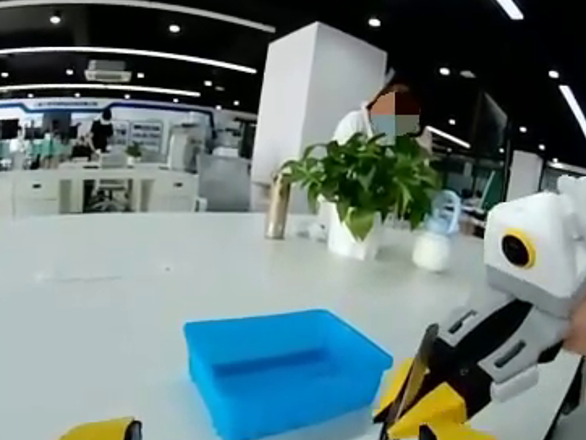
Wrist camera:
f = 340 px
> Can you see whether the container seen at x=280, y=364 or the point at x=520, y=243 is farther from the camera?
the container seen at x=280, y=364
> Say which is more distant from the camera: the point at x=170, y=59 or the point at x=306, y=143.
the point at x=170, y=59
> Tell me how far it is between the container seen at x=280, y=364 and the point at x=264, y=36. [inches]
166.3 in
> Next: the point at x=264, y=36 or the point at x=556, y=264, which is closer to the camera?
the point at x=556, y=264
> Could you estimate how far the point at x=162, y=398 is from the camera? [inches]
10.3 in
